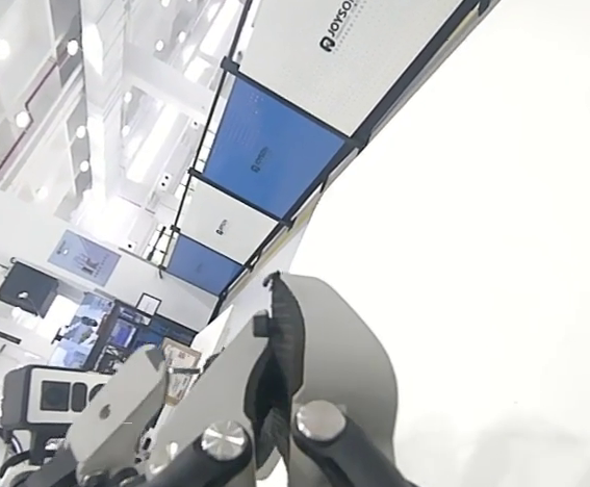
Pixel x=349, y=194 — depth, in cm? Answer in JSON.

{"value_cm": 65.0}

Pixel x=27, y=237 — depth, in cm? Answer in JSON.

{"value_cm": 552.3}

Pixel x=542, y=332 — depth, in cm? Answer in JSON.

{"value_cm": 20.6}

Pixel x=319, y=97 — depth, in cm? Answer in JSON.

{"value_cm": 332.0}

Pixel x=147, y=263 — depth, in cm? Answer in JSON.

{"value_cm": 607.7}

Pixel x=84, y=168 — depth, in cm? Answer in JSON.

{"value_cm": 659.9}

